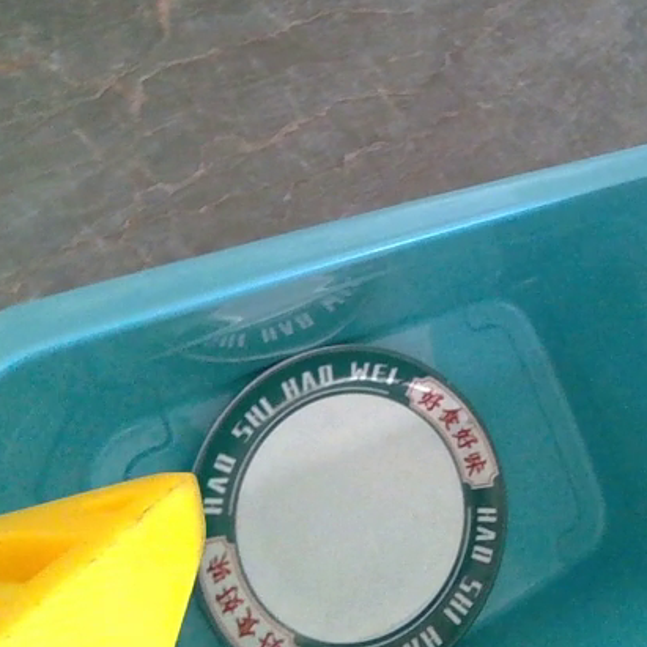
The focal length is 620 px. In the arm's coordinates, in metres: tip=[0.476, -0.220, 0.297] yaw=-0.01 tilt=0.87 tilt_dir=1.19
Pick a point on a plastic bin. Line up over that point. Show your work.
Plastic bin: at (611, 303)
Where the gripper would land: (230, 497)
Gap right in the picture ≈ 0.193 m
Gap up in the picture ≈ 0.102 m
Picture right, in the arm's axes = (cos(yaw), sin(yaw)) = (cos(-0.01), sin(-0.01)) = (1.000, -0.010)
Picture up, in the arm's axes = (-sin(yaw), cos(yaw)) = (0.010, 1.000)
Move = gap right · picture right + gap up · picture up = 0.193 · (1.000, -0.010) + 0.102 · (0.010, 1.000) = (0.194, 0.100) m
Target = tip + move = (0.476, -0.220) + (0.194, 0.100) = (0.670, -0.120) m
Distance to move = √(0.194² + 0.100²) = 0.218 m
Lined up to begin with (within 0.02 m)? 0.218 ≥ 0.02, so no
